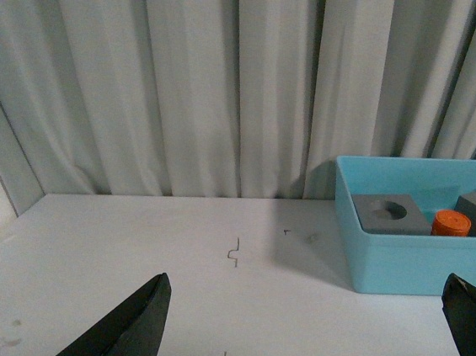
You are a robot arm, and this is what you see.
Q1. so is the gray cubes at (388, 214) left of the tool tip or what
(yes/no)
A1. no

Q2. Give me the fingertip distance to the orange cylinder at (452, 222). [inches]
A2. 16.6 inches

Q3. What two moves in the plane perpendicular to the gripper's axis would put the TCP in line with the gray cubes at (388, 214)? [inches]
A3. right 6.5 inches, then down 7.2 inches

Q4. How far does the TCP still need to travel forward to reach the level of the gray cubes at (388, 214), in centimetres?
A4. 34.0 centimetres

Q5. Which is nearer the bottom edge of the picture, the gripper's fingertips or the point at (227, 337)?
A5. the point at (227, 337)

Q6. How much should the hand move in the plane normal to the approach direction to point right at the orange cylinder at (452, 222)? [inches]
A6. right 9.4 inches, then down 6.8 inches

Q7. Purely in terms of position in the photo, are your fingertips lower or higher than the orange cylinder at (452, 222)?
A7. lower

